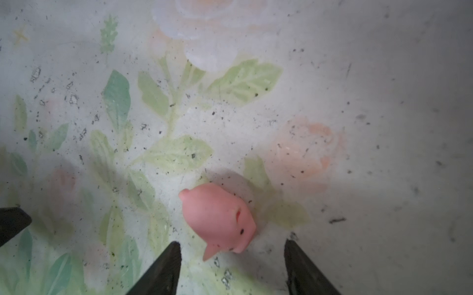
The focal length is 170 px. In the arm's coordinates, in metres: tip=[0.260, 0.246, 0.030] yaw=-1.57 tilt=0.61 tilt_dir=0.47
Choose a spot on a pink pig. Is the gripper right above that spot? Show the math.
Pink pig: at (215, 212)
Spot straight below the gripper: (230, 250)
Gap right in the picture ≈ -0.007 m
Gap up in the picture ≈ 0.020 m
Picture right, in the arm's axes = (cos(yaw), sin(yaw)) = (cos(-1.57), sin(-1.57)) = (0.001, -1.000)
Picture up, in the arm's axes = (-sin(yaw), cos(yaw)) = (1.000, 0.001)
Move = gap right × picture right + gap up × picture up = -0.007 × (0.001, -1.000) + 0.020 × (1.000, 0.001) = (0.020, 0.007) m
Target = tip + move = (0.260, 0.246) + (0.020, 0.007) = (0.280, 0.253) m
Distance to move = √(0.020² + 0.007²) = 0.021 m
Lined up (within 0.02 m)? 0.021 ≥ 0.02, so no
